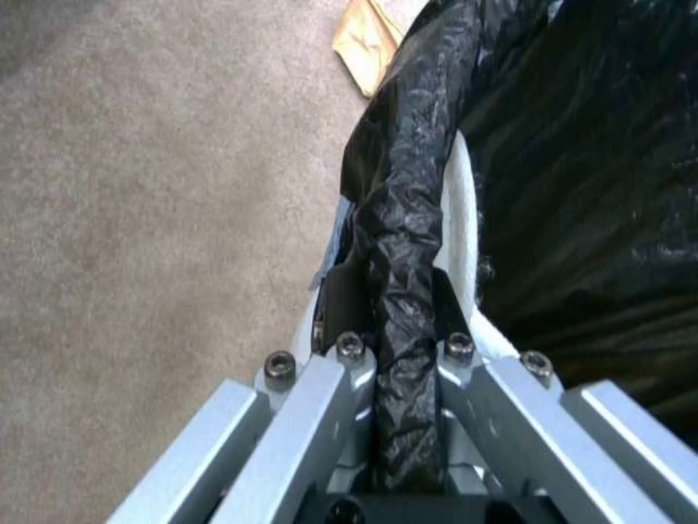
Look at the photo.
<question>Estimate the camera's range to the surface at (73,195). Roughly is fine.</question>
<answer>40 centimetres</answer>
<question>Is the surface at (161,113) more than 40 centimetres from where the picture was taken? (yes/no)</question>
<answer>Yes</answer>
<question>Work out which of the surface at (147,105) and the surface at (134,325) is closer to the camera.</question>
<answer>The surface at (134,325)</answer>
<question>What distance separates the surface at (207,207) from the camera? Roughly is fine.</question>
<answer>46 centimetres</answer>
<question>Estimate depth: the surface at (98,184). Roughly is fine.</question>
<answer>42 centimetres</answer>
<question>Compute the norm of the vector from the surface at (73,195) to the surface at (161,113). Roughly is fine.</question>
<answer>14 centimetres</answer>
